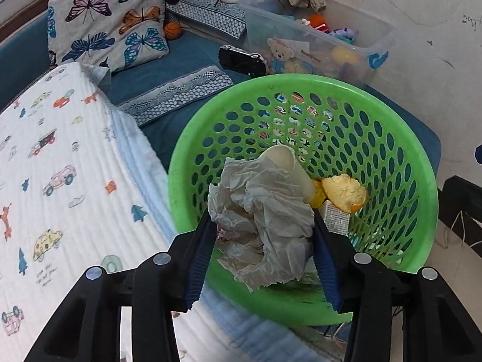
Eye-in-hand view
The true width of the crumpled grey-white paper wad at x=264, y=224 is 4.2cm.
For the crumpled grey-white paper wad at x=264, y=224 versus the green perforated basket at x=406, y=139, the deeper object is the green perforated basket.
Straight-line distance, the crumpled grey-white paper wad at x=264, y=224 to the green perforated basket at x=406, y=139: 22.8cm.
